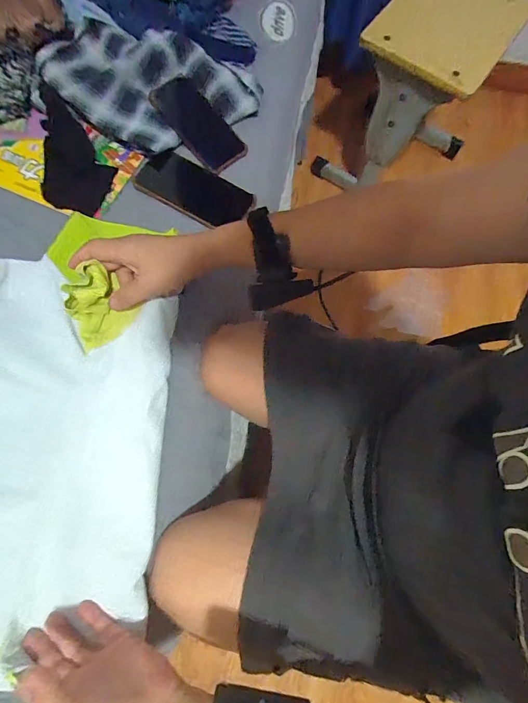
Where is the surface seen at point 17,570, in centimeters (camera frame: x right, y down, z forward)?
(-24.6, 22.0, 36.1)

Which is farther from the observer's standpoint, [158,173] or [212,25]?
[212,25]

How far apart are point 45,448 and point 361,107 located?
1191mm

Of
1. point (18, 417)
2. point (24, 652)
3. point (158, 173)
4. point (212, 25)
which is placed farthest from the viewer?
point (212, 25)

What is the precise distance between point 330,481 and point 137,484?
21.6 cm

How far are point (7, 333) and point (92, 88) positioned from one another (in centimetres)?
36.6

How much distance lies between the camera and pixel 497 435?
249 mm

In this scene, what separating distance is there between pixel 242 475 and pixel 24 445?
0.43 meters

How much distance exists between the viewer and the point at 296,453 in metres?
0.43

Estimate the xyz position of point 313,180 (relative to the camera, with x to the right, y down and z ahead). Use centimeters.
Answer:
(14.3, -49.4, 104.2)

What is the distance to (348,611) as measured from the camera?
35.1 centimetres

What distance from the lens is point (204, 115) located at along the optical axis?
0.56m

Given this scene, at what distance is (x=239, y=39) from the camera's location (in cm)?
61.9

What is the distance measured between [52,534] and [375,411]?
1.202 feet

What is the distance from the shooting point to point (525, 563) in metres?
0.21

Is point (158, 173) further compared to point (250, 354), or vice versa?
point (158, 173)

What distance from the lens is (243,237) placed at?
36.1cm

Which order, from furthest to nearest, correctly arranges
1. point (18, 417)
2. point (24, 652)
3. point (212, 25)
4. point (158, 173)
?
point (212, 25) > point (158, 173) > point (18, 417) > point (24, 652)

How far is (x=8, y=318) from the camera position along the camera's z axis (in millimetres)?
432

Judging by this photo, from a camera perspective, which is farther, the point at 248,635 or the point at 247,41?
the point at 247,41

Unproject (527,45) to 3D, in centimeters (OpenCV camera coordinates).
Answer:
(68.4, -79.3, 93.7)

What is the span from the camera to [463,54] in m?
0.89

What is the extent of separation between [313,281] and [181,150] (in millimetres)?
307
